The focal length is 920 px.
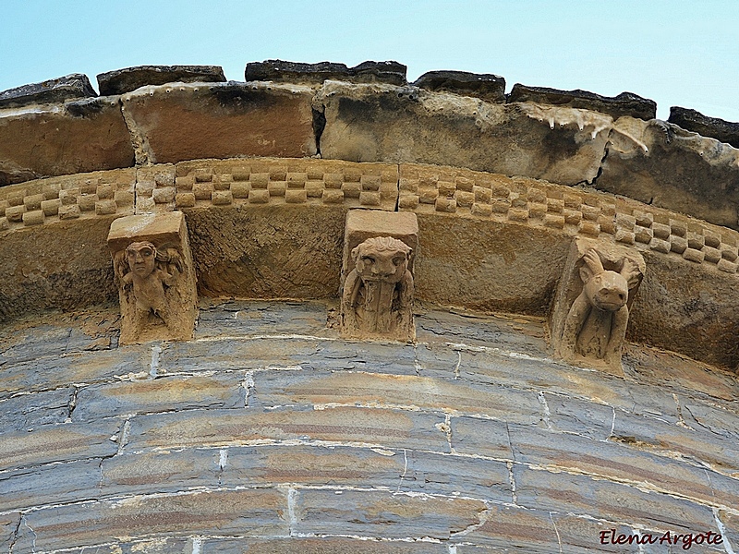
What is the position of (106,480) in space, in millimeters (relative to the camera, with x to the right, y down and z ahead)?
(-844, 654, 2957)

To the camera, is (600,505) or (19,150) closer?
(600,505)

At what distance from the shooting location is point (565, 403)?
351 centimetres

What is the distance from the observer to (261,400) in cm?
333

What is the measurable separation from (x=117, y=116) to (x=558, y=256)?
2047 mm

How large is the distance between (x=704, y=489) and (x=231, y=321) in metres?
1.97

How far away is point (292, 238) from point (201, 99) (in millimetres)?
727

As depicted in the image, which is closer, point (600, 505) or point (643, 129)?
point (600, 505)

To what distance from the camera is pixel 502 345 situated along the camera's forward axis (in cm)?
389

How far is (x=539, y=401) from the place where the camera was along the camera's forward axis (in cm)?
349

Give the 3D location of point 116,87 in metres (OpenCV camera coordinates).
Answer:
(-1.14, -0.86, 4.16)

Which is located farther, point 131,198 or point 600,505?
point 131,198

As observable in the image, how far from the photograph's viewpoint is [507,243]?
405 centimetres

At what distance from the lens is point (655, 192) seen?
13.8 feet

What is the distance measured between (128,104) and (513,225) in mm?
1770

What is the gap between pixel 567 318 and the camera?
152 inches

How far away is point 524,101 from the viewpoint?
4.16 m

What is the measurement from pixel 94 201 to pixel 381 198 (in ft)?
4.13

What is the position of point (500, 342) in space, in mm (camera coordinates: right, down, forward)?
(556, 277, 3922)

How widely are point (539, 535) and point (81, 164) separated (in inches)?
103

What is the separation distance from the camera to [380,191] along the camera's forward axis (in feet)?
13.4
